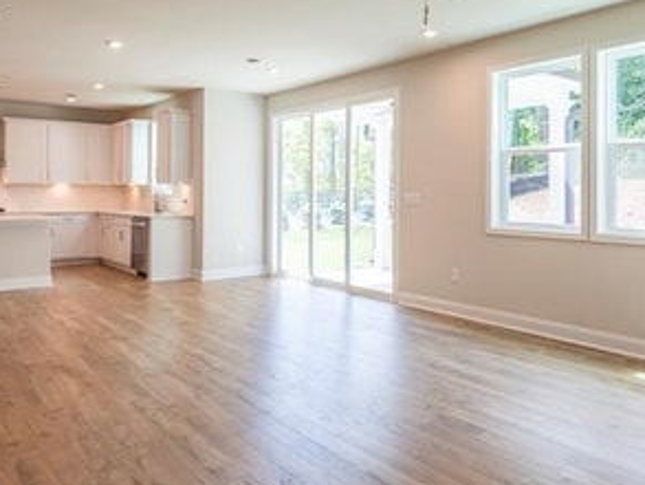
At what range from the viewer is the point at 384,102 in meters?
6.50

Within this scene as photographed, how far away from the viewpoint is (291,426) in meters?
3.21

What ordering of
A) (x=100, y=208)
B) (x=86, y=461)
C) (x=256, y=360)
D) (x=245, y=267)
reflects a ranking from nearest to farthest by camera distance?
1. (x=86, y=461)
2. (x=256, y=360)
3. (x=245, y=267)
4. (x=100, y=208)

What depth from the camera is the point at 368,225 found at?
7.09 meters

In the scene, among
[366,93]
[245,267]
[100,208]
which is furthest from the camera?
[100,208]

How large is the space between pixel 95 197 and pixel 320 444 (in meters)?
8.47

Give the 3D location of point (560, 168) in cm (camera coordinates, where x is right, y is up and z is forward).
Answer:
(201, 63, 486)

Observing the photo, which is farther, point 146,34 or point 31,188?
point 31,188

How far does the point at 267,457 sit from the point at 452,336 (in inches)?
99.2

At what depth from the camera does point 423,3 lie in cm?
416

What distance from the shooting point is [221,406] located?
349cm

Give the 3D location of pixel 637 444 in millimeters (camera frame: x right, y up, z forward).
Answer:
(1534, -959, 2954)

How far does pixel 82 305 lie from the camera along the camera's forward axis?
6.41 metres

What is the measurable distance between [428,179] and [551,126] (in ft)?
4.67

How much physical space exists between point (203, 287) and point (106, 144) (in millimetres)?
4013

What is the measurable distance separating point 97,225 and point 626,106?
812 centimetres

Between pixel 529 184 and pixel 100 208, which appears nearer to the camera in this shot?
pixel 529 184

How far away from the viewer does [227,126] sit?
8.11 meters

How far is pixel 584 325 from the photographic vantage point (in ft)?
15.4

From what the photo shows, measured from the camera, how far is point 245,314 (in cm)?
590

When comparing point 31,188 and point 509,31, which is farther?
point 31,188

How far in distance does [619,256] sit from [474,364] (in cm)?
142

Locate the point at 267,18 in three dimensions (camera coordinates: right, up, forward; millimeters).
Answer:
(-433, 1798, 4582)
